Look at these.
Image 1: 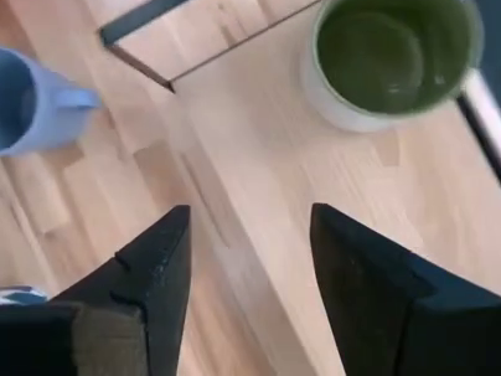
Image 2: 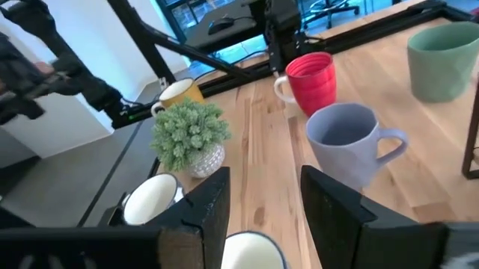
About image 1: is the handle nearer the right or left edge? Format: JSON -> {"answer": "left"}
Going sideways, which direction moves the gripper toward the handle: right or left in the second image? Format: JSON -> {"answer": "right"}
